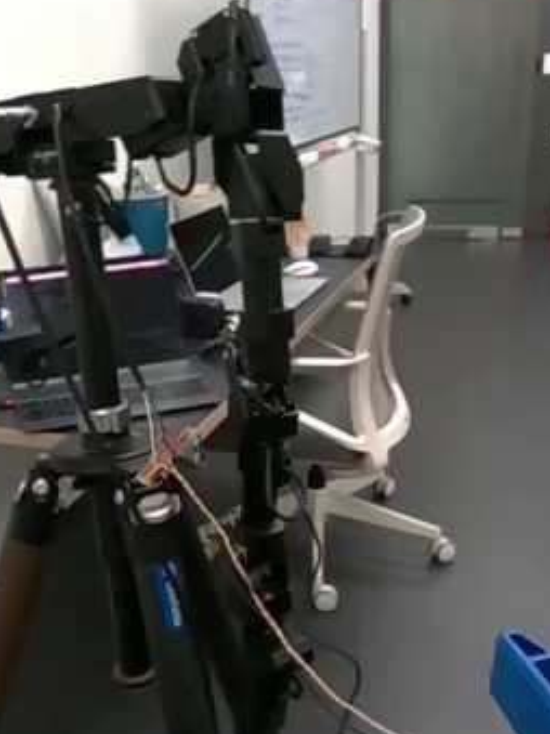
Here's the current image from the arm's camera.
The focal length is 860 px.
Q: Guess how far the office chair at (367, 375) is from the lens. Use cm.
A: ~204.0 cm
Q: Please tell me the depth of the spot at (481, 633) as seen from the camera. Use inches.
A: ~80.2 in
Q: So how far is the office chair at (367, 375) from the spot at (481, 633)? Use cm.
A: ~66.7 cm
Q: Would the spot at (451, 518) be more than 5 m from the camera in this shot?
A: no
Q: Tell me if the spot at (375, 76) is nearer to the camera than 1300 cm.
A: yes
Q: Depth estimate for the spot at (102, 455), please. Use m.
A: ~0.674 m
